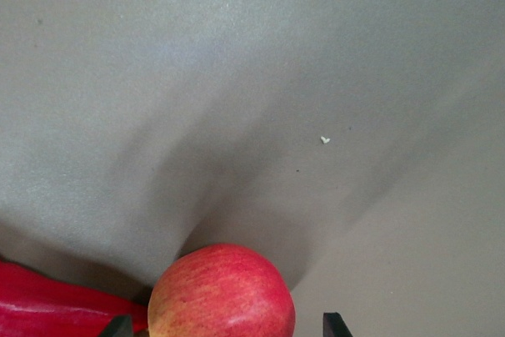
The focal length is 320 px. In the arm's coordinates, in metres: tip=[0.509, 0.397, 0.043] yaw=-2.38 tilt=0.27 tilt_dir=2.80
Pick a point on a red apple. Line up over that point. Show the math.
Red apple: at (222, 313)
Where the gripper would land: (228, 319)
Error right in the image ≈ -0.003 m
Error up in the image ≈ 0.013 m
Image right, in the arm's axes = (cos(yaw), sin(yaw)) = (cos(-2.38), sin(-2.38)) = (-0.724, -0.690)
Image up, in the arm's axes = (-sin(yaw), cos(yaw)) = (0.690, -0.724)
Move = error right · image right + error up · image up = -0.003 · (-0.724, -0.690) + 0.013 · (0.690, -0.724) = (0.011, -0.007) m
Target = tip + move = (0.509, 0.397) + (0.011, -0.007) = (0.520, 0.390) m
Distance to move = √(0.011² + (-0.007)²) = 0.013 m
Lined up before moving (within 0.02 m)? 0.013 < 0.02, so yes
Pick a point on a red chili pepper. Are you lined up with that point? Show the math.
Red chili pepper: at (37, 317)
Where the gripper would land: (228, 319)
Error right in the image ≈ -0.098 m
Error up in the image ≈ 0.001 m
Image right, in the arm's axes = (cos(yaw), sin(yaw)) = (cos(-2.38), sin(-2.38)) = (-0.724, -0.690)
Image up, in the arm's axes = (-sin(yaw), cos(yaw)) = (0.690, -0.724)
Move = error right · image right + error up · image up = -0.098 · (-0.724, -0.690) + 0.001 · (0.690, -0.724) = (0.072, 0.067) m
Target = tip + move = (0.509, 0.397) + (0.072, 0.067) = (0.581, 0.464) m
Distance to move = √(0.072² + 0.067²) = 0.098 m
Lined up (within 0.02 m)? 0.098 ≥ 0.02, so no
